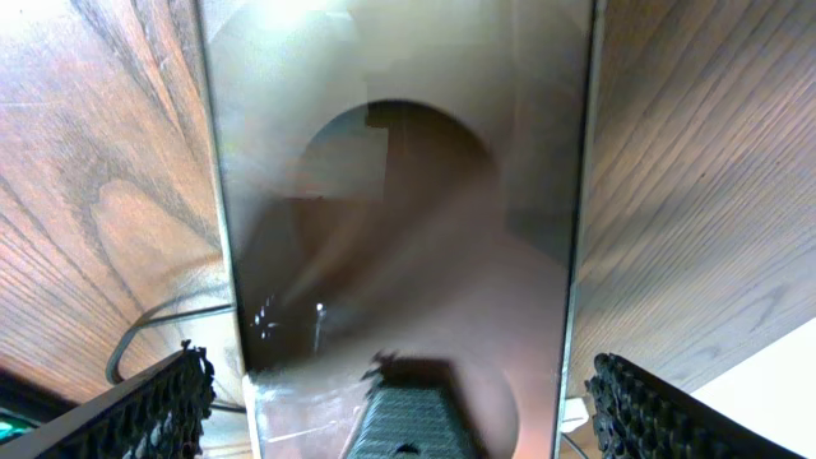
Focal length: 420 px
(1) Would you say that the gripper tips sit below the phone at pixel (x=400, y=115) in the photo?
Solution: Yes
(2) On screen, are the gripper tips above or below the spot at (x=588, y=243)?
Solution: Below
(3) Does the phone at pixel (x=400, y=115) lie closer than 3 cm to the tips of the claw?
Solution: No
